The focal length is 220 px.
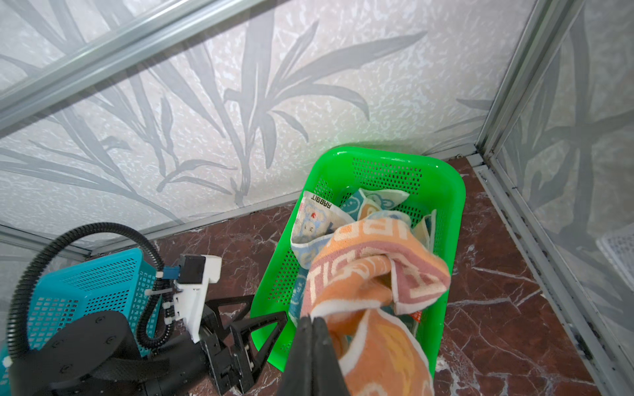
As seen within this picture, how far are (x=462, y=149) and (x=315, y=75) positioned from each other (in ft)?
1.225

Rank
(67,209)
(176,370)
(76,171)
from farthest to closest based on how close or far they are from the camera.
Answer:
(67,209) → (76,171) → (176,370)

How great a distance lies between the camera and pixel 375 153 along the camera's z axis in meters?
0.428

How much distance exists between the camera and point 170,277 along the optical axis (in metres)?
0.265

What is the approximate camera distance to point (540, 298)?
33.8 cm

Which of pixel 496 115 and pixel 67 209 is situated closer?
pixel 496 115

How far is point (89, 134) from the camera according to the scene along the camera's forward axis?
402 mm

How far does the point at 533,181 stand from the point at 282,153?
48.3cm

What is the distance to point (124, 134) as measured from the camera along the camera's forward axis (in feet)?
1.343

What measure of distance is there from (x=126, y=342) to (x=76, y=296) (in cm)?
65.4

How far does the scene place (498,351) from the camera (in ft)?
1.070

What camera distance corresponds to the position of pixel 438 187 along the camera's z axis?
0.397 meters

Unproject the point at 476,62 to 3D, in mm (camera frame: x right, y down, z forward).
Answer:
(273, -208, 362)

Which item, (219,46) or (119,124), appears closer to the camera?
(219,46)

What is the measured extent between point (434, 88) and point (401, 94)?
0.058 metres

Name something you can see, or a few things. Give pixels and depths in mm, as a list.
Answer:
- green basket (452, 212): 345 mm

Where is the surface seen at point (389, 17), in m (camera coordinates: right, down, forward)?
(0.109, -0.230, 0.301)

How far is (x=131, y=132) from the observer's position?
40.9 centimetres
